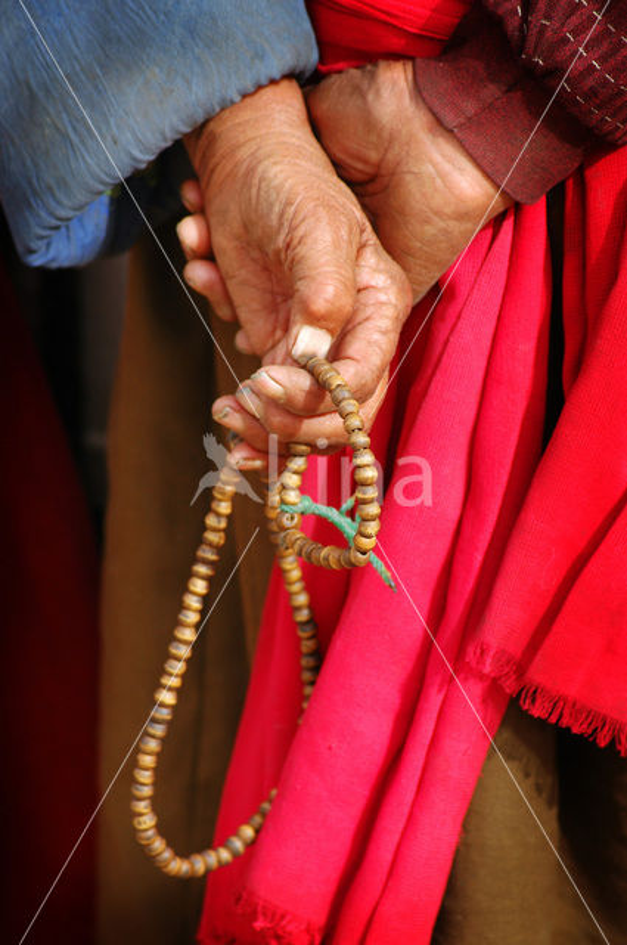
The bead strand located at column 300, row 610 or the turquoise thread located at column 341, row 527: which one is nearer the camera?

the turquoise thread

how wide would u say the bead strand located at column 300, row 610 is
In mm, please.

around 66 mm

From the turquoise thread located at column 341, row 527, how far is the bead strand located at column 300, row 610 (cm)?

around 10.9 cm

